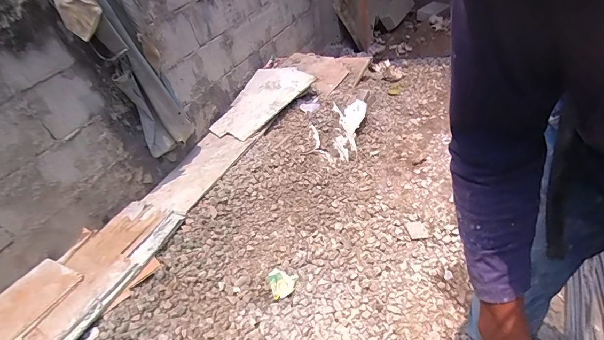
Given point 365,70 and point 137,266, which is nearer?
point 137,266

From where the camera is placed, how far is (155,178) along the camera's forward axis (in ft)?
5.28

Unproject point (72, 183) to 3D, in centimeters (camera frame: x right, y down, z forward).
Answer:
(-87.9, 5.1, 129.7)

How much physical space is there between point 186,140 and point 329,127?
0.72 meters

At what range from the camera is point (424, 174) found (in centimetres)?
152.4

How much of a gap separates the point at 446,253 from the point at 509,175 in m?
0.97

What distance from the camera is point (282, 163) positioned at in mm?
1501

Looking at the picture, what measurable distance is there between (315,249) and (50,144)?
1029 millimetres

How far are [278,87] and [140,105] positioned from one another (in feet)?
2.41

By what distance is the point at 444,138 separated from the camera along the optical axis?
1.66 meters

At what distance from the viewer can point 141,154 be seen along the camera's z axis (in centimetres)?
153.0

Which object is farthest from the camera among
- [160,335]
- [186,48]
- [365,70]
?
[365,70]

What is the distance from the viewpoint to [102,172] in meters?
1.39

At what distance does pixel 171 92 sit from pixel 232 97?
442 mm

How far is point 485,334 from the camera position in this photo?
1.246 feet

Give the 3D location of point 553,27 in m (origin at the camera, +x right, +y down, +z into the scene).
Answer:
(0.198, -0.112, 0.262)

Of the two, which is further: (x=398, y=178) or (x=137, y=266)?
(x=398, y=178)

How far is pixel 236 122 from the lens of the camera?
5.899ft

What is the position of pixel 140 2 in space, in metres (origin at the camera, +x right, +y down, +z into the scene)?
(-0.665, -0.686, 1.398)

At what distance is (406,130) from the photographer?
1.77m

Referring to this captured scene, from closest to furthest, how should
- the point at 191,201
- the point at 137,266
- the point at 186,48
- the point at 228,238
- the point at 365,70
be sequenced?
the point at 137,266, the point at 228,238, the point at 191,201, the point at 186,48, the point at 365,70

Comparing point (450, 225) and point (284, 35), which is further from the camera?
point (284, 35)

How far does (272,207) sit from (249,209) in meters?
0.09
